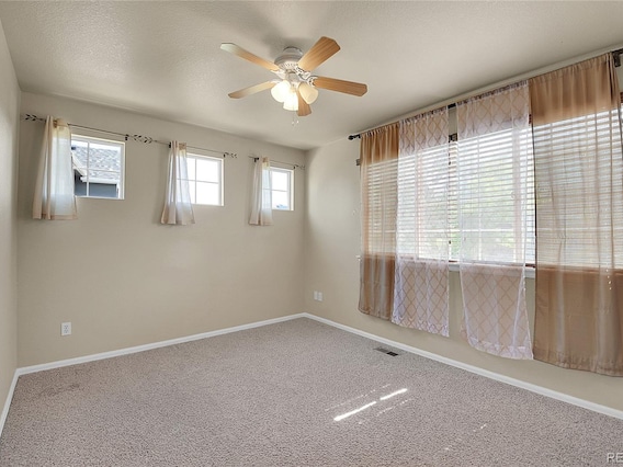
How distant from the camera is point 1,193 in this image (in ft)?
7.27

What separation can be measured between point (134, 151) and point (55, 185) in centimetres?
81

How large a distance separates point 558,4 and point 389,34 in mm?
937

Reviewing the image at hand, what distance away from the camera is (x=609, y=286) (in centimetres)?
207

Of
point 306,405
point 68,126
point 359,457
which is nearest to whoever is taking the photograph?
point 359,457

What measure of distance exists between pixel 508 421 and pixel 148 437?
2.34 m

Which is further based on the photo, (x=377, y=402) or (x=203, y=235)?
(x=203, y=235)

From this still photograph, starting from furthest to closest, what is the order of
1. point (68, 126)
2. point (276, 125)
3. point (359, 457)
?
point (276, 125) → point (68, 126) → point (359, 457)

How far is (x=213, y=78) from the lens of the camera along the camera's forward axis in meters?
2.72

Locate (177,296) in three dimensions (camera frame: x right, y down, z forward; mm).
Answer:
(-1568, 741, 3858)

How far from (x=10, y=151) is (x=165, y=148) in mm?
1420

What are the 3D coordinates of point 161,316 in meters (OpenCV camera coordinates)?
(-1.69, 0.94, 3.75)

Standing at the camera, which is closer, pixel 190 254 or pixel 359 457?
pixel 359 457

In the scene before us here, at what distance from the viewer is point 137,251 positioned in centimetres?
360

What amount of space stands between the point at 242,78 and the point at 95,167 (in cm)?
190

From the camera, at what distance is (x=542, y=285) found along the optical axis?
237 cm

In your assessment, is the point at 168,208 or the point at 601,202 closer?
the point at 601,202

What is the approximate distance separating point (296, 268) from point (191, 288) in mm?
1556

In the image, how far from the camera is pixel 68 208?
3.13 meters

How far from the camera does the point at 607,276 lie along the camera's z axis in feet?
6.80

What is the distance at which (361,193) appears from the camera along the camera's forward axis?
3.93 m

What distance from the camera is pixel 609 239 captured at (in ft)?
6.78

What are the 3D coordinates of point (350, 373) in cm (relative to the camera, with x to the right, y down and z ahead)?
(36, 128, 293)
